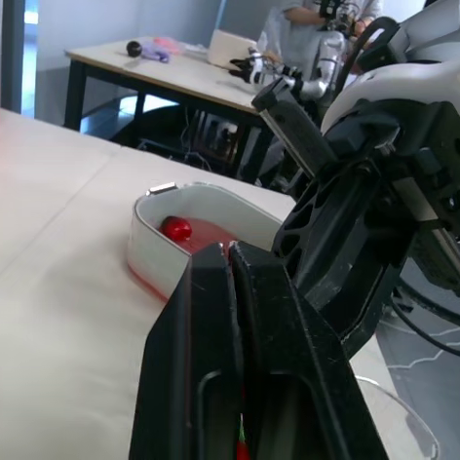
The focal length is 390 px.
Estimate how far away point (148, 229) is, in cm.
34.5
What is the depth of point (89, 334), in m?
0.317
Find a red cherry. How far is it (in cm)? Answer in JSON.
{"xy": [175, 228], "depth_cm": 41.7}
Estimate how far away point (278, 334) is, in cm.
6.1
